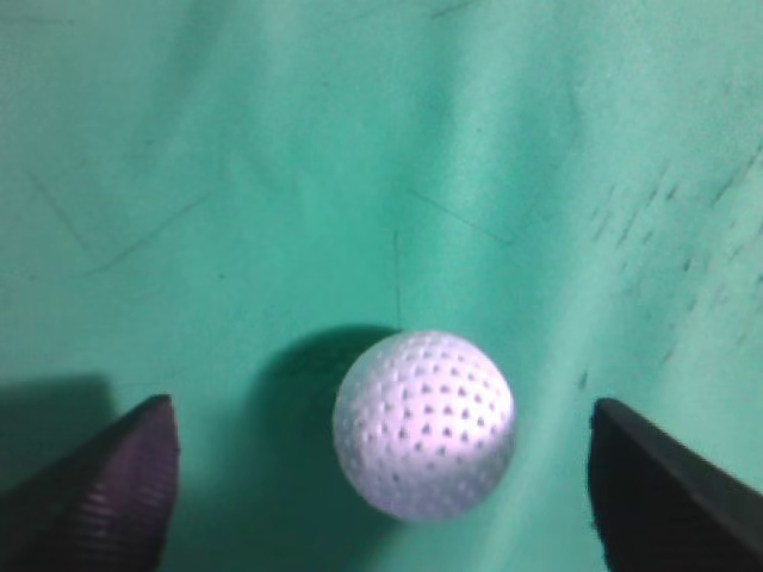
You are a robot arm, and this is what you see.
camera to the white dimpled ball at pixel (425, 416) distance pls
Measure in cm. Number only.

11.1

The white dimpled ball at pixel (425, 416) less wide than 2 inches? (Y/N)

Y

